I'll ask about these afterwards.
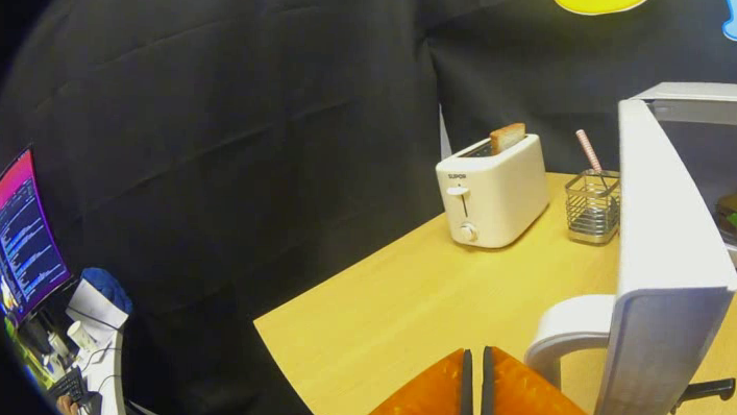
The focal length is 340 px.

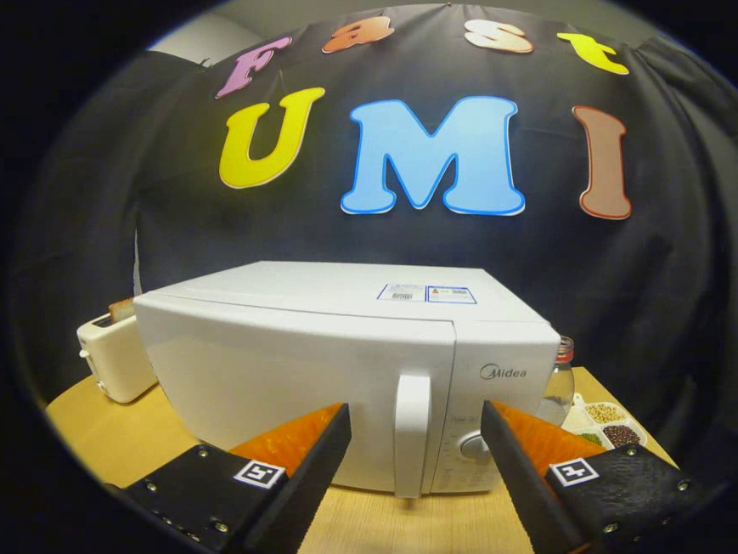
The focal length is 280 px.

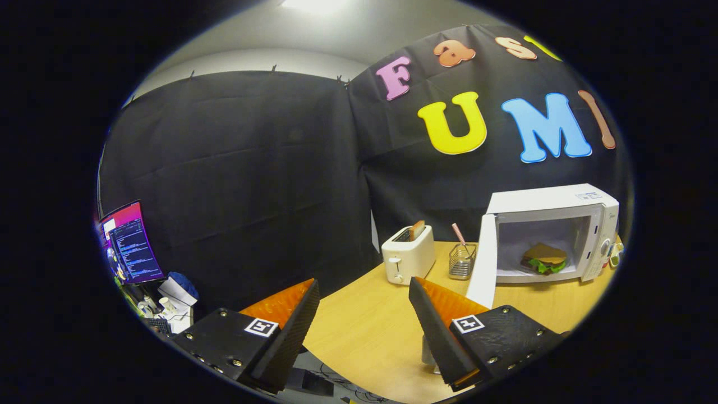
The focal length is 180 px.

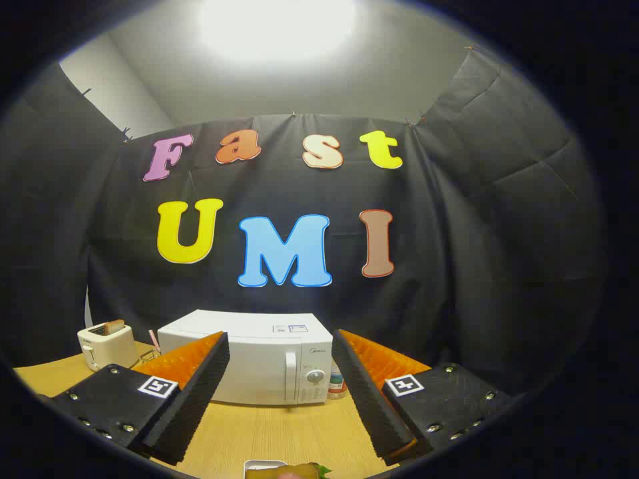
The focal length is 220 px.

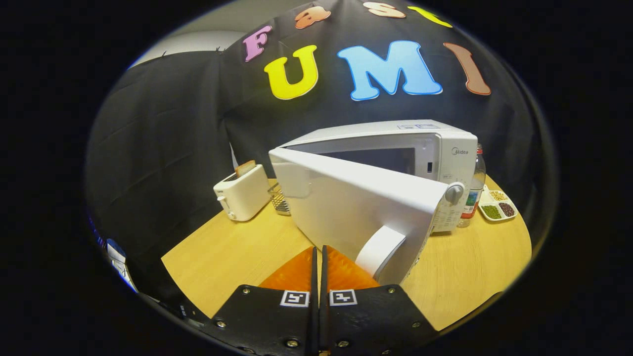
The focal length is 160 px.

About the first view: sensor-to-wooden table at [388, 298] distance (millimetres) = 532
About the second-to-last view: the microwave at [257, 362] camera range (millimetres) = 374
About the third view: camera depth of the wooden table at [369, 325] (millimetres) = 397
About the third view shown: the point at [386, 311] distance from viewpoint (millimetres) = 443
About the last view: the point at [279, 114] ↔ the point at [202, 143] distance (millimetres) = 550
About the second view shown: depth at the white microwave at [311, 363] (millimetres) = 170
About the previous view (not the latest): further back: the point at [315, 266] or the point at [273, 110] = point at [273, 110]
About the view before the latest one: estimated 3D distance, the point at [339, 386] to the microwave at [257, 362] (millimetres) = 228
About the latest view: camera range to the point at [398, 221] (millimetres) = 106
